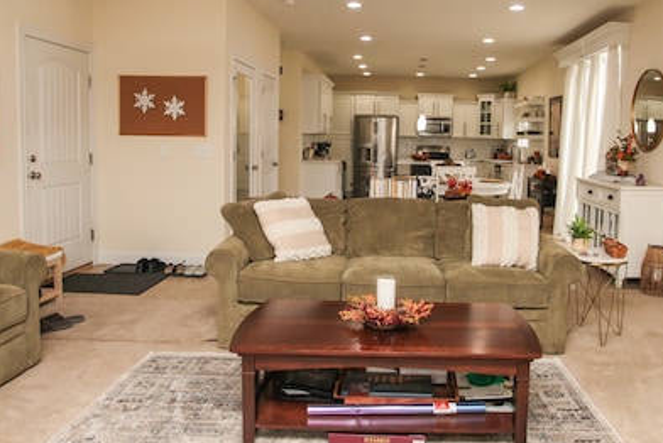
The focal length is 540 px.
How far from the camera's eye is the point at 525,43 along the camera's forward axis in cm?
698

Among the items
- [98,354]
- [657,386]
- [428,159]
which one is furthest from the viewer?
[428,159]

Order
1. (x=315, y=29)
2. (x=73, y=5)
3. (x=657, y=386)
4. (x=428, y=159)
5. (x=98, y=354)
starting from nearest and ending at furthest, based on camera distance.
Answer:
(x=657, y=386) → (x=98, y=354) → (x=73, y=5) → (x=315, y=29) → (x=428, y=159)

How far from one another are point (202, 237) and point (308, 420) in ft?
11.3

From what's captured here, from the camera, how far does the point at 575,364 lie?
2955mm

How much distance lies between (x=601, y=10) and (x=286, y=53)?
15.4 feet

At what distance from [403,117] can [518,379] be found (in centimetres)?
908

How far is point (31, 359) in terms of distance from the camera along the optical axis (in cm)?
307

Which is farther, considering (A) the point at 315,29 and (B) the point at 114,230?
(A) the point at 315,29

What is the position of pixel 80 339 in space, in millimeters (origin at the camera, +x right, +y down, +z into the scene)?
(-1495, 697, 3516)

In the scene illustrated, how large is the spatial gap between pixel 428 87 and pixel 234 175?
6.68 meters

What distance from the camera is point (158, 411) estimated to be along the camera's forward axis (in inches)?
101

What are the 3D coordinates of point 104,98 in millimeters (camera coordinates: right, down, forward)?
(-2142, -1186, 5362)

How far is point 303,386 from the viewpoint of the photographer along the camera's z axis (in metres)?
2.36

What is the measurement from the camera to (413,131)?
1069cm

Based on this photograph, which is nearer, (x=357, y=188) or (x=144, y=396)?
(x=144, y=396)

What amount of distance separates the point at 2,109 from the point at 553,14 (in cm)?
509

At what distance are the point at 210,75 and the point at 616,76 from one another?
4.15 meters

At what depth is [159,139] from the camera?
5341 mm

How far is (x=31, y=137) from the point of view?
4.60m

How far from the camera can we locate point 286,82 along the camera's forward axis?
847cm

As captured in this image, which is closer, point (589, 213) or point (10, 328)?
point (10, 328)

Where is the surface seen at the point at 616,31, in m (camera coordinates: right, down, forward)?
(2.92, -1.95, 5.13)
